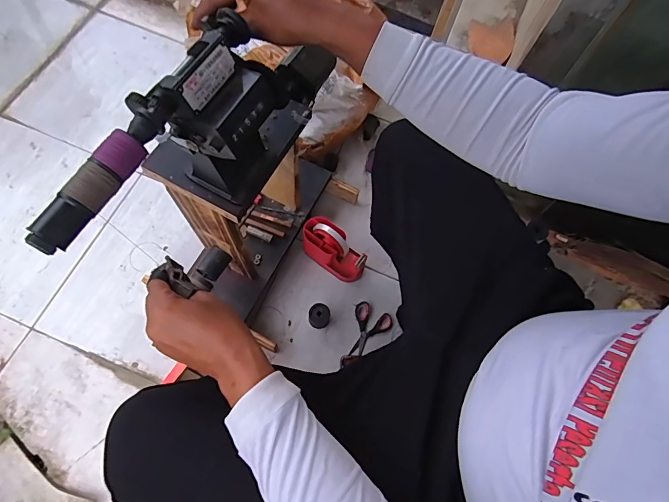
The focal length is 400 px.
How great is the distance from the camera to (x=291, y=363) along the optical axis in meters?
0.830

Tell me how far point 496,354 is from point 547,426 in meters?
0.108

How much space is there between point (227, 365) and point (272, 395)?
5.9cm

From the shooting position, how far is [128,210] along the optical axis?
92.3cm

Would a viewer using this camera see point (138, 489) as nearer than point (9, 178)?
Yes

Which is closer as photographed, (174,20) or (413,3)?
(174,20)

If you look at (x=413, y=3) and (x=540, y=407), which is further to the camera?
(x=413, y=3)

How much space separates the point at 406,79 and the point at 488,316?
331 mm

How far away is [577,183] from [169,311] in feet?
1.395

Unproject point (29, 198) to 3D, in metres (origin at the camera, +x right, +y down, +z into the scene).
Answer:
(-0.694, -0.119, 0.920)

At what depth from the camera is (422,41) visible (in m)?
0.423

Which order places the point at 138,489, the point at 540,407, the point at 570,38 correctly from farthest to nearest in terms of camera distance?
the point at 570,38 > the point at 138,489 > the point at 540,407

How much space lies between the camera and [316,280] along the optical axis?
885 mm

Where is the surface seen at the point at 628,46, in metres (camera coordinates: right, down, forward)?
(0.460, -0.321, 0.631)

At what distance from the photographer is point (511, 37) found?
111.6 centimetres

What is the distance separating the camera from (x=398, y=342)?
0.546 m

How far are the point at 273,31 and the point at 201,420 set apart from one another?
0.446 metres

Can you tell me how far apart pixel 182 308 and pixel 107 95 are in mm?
868

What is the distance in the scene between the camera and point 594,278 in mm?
946

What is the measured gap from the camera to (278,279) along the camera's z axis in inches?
34.92

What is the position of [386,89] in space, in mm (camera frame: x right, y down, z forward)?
(59, -181, 453)

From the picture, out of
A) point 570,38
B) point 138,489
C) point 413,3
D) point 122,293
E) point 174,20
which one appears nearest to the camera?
point 138,489

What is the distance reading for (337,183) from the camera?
930 millimetres
